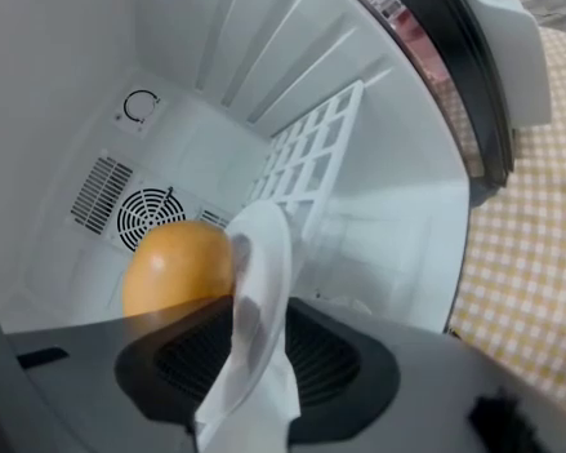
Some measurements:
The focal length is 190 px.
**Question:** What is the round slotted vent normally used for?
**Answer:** Letting air flow through

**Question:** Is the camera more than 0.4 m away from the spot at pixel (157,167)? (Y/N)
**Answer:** N

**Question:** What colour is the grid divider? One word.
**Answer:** White

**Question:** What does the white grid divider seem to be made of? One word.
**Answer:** Plastic

